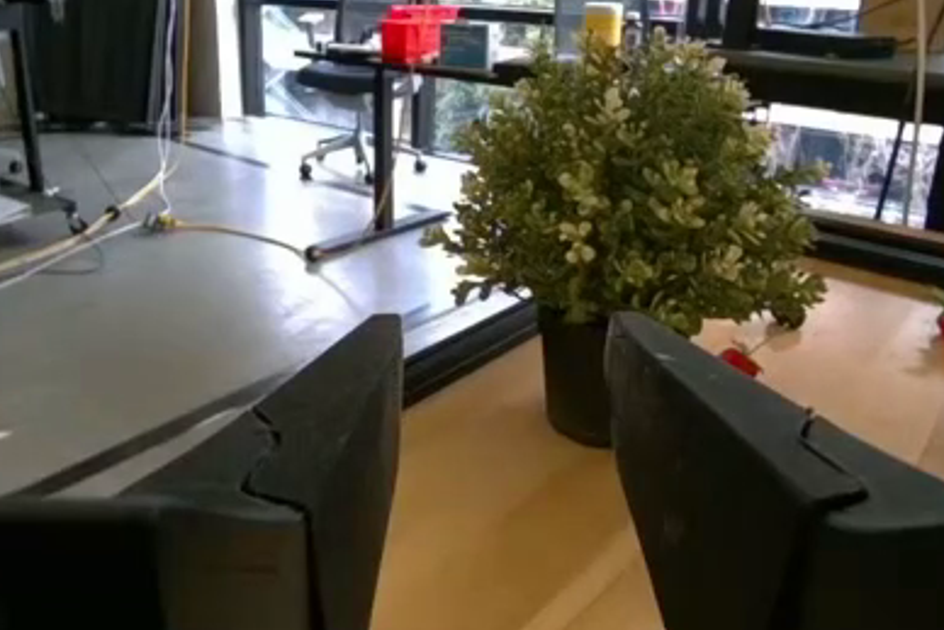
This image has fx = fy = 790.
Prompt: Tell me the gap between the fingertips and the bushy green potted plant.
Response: 25.8 cm.

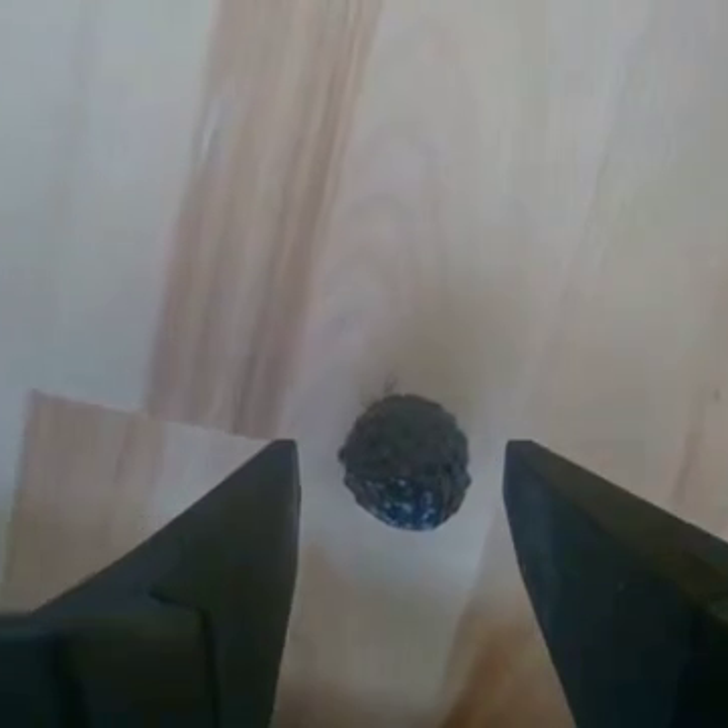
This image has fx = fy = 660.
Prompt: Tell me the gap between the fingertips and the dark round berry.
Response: 0.3 cm.

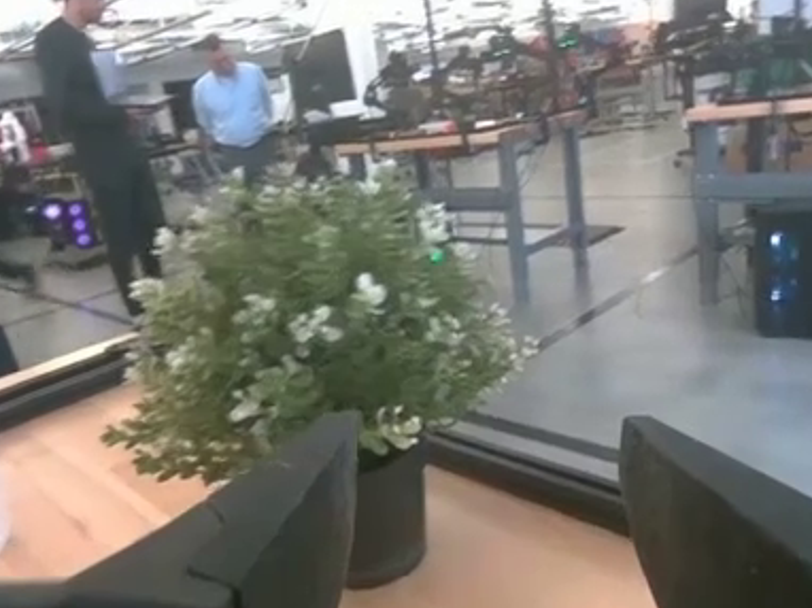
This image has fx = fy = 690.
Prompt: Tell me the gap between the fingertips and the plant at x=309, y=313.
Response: 20.1 cm.

